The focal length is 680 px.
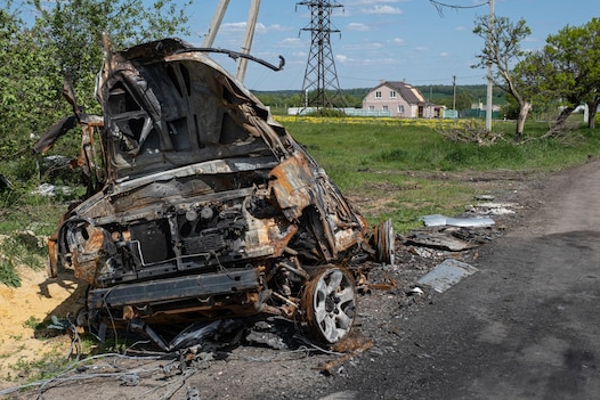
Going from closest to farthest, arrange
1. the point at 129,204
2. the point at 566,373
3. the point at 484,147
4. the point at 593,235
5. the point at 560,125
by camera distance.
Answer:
the point at 566,373, the point at 129,204, the point at 593,235, the point at 484,147, the point at 560,125

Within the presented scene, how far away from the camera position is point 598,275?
9434 mm

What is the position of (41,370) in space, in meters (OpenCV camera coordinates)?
(-2.51, 1.66, 6.53)

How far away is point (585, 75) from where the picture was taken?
33.3 m

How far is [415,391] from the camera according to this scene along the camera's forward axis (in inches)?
219

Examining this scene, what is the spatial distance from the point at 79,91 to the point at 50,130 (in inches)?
243

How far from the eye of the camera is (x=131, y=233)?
6605 millimetres

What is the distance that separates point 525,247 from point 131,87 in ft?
23.5

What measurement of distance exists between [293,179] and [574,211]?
33.7 ft

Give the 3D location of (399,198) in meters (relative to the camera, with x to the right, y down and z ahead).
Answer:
(2.49, -0.03, 17.01)

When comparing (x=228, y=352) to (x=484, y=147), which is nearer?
(x=228, y=352)

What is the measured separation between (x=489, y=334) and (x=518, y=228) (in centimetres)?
654

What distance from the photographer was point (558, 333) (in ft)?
22.9

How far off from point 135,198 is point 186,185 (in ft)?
1.88

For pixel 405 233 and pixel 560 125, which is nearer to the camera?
pixel 405 233

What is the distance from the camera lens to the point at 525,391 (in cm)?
549

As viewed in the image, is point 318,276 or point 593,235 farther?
point 593,235

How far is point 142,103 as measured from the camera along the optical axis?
7.29 metres

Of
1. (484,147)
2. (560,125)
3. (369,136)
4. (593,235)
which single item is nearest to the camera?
(593,235)

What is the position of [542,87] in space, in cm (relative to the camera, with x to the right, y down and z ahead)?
(1170, -546, 3307)

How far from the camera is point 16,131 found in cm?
1153

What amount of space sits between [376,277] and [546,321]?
253cm

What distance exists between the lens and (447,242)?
1125 centimetres
